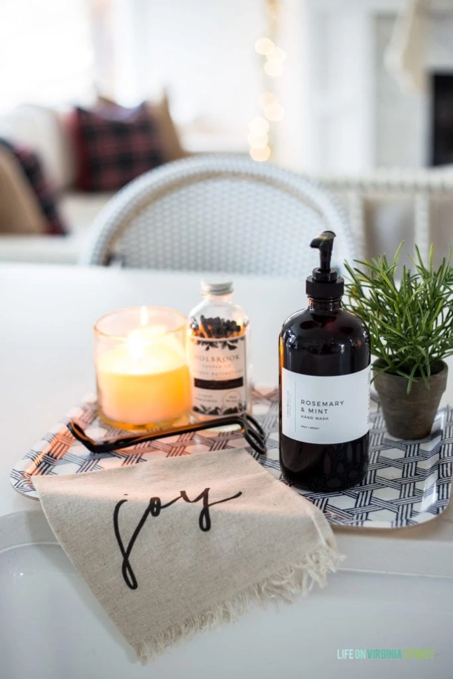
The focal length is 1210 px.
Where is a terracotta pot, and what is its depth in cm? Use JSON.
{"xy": [411, 404], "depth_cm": 104.2}
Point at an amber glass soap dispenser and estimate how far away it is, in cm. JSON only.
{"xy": [323, 386], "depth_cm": 94.7}
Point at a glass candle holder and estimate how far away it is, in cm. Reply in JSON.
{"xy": [142, 367], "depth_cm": 112.2}
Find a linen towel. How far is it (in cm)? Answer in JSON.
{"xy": [186, 542], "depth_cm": 93.3}
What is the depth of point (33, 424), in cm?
115.0
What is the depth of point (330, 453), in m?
0.962
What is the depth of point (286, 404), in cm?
96.9
